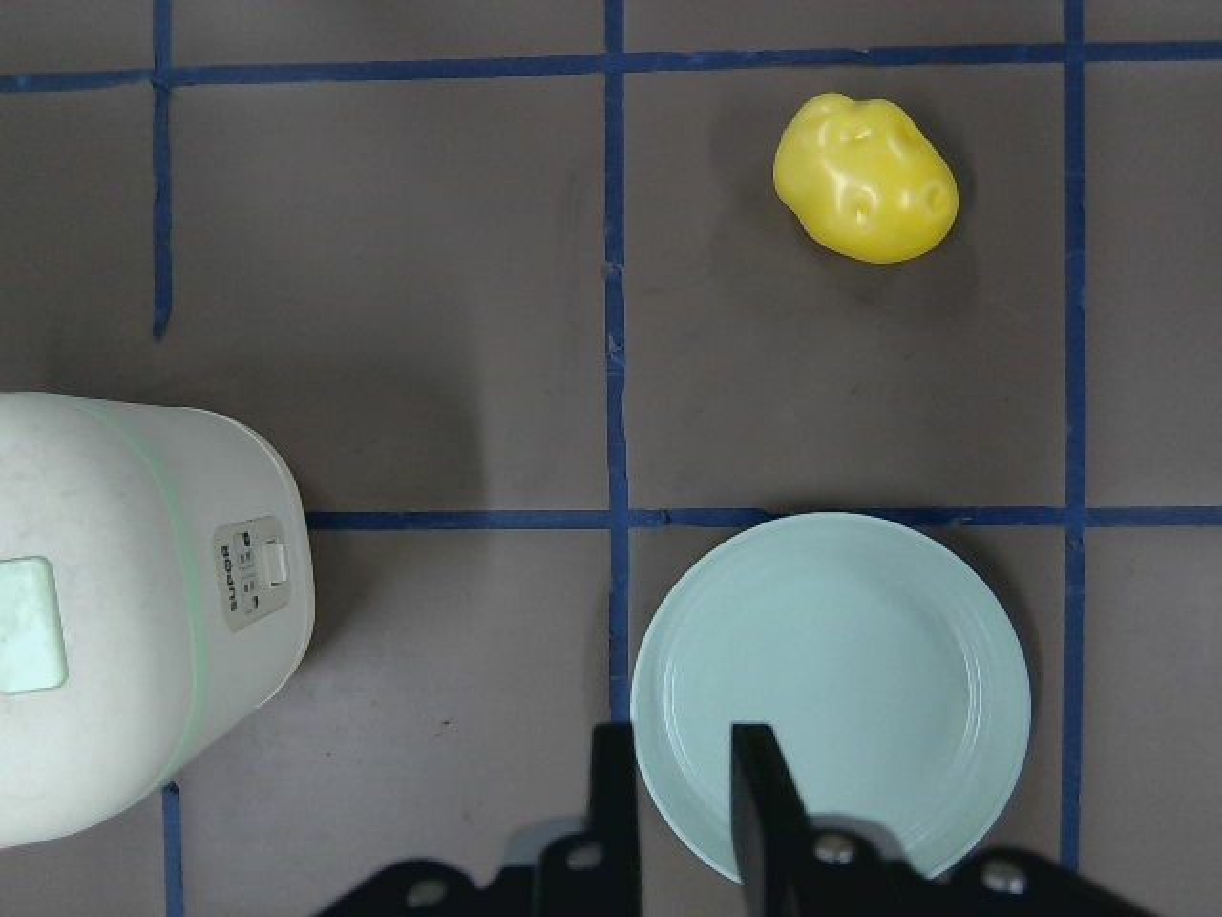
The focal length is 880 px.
Prompt: Edge to edge, how wide is the yellow toy? Answer in meters. Format: JSON
Response: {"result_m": 0.094}

Prompt: What depth does the camera see the yellow toy at? Answer in meters. Format: JSON
Response: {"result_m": 0.419}

